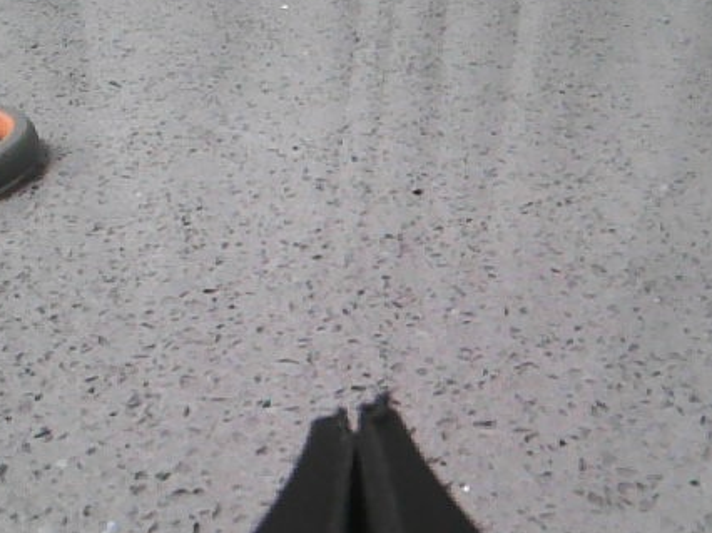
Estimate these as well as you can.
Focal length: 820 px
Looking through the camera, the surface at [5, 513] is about 6.2 inches away.
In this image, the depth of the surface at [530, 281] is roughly 8.4 inches.
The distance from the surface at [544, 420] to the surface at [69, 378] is 4.1 inches.
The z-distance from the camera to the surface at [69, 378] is 7.3 inches.
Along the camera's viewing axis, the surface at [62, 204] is 9.4 inches out.
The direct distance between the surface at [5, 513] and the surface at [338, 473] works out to 3.7 inches.
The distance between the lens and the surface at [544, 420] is 7.0 inches.
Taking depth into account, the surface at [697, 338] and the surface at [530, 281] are 1.7 inches apart.
